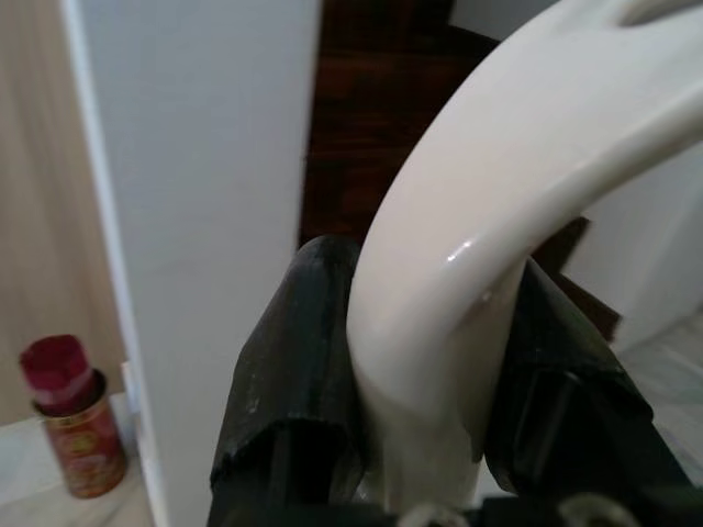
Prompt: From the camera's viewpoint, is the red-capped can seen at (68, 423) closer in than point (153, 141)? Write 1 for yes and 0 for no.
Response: 0

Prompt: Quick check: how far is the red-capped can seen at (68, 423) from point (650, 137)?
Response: about 92.7 cm

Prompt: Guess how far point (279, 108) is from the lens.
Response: about 31.4 cm

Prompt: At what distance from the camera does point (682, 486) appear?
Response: about 6.4 cm

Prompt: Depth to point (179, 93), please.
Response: about 28.1 cm

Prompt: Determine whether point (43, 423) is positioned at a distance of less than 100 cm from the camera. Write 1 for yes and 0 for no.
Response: 1

